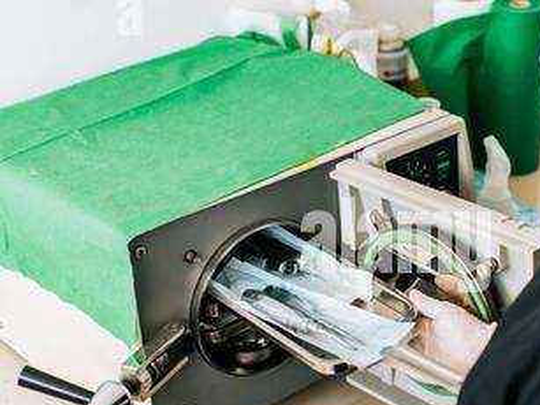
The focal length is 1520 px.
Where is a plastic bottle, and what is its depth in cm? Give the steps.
Pixel: (496, 180)
Edges: (495, 138), (498, 212)
Span in pixels = √((498 - 495)² + (212 - 138)²) = 74 px
True span ≈ 10.5 cm
Depth = focal length × true span / span in pixels = 1520 × 10.5 / 74 = 215.7 cm
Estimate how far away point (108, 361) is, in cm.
184.1
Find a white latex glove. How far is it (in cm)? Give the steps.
Pixel: (449, 333)
Edges: (410, 298), (479, 356)
Span in pixels = √((479 - 410)² + (356 - 298)²) = 90 px
True span ≈ 10.5 cm
Depth = focal length × true span / span in pixels = 1520 × 10.5 / 90 = 177.3 cm
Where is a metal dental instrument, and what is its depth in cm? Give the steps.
Pixel: (296, 317)
Edges: (243, 294), (359, 347)
Span in pixels = √((359 - 243)² + (347 - 294)²) = 128 px
True span ≈ 15.2 cm
Depth = focal length × true span / span in pixels = 1520 × 15.2 / 128 = 180.5 cm
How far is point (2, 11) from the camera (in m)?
2.063
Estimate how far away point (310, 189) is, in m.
1.880
